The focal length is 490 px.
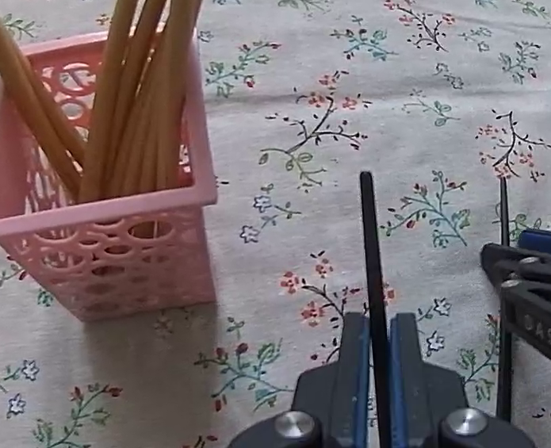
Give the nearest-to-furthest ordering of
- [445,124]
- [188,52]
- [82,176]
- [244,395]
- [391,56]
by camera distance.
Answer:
[188,52], [82,176], [244,395], [445,124], [391,56]

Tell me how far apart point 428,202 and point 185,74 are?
6.02 inches

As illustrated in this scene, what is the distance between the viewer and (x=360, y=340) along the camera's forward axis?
10.5 centimetres

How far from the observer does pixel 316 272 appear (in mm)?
229

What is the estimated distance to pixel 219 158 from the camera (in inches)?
10.02

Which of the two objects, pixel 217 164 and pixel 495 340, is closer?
pixel 495 340

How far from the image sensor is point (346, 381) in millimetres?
90

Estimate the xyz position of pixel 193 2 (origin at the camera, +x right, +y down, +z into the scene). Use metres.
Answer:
(-0.029, -0.068, 0.142)

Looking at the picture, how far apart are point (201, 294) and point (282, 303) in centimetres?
3.8

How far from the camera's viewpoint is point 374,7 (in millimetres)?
313

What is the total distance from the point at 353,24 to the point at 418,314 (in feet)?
0.64

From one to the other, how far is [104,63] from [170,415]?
0.466ft

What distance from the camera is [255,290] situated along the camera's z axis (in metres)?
0.23

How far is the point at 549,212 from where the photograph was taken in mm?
249

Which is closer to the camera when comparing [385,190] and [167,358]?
[167,358]

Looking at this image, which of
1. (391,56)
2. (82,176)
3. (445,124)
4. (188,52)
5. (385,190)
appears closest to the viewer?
(188,52)

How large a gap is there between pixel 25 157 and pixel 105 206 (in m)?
0.06

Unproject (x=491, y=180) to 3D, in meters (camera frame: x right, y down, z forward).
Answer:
(0.122, -0.025, 0.257)

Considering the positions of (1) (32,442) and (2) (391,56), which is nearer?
(1) (32,442)

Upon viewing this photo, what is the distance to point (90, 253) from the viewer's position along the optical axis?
148 millimetres

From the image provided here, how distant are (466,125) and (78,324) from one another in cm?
24.1

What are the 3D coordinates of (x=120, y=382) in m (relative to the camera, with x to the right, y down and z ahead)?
(-0.071, 0.069, 0.202)

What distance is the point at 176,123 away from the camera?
154mm
